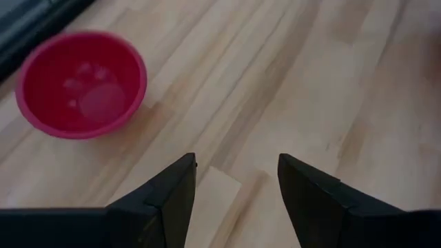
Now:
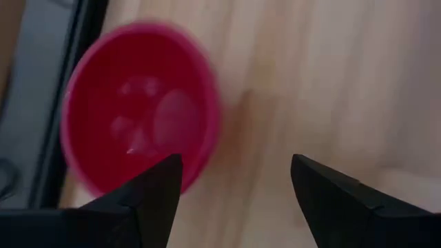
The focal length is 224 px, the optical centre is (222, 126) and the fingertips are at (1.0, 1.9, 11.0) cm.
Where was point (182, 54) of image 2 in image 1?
[135, 65]
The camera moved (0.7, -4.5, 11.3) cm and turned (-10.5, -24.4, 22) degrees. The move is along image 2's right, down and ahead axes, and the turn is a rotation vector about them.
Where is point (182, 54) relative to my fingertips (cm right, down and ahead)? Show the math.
In image 1: (135, 65)
Lens distortion: small
Without the rotation = (135, 65) rotated by (10.5, 24.4, -22) degrees = (207, 45)
Parallax in x = 207 - 182 = 25 px
Pixels from centre = 207 - 222 = -15 px
Depth = (focal length × move right - pixels from centre × move ahead) / parallax = (224 × 0.7 - (-15) × 11.3) / 25 = (156.8 - (-169.5)) / 25 = 326.3 / 25 = 13.1 cm
Right of the camera = (x - centre x) × depth / focal length = (182 - 222) × 13.1 / 224 = -2.3 cm
Down from the camera = (y - centre y) × depth / focal length = (54 - 126) × 13.1 / 224 = -4.2 cm
Offset = (right, down, depth) - fingertips = (-2.3, -4.2, 13.1) - (1.0, 1.9, 11.0) = (-3.3, -6.1, 2.1) cm
Is that point where the fingertips would close? no
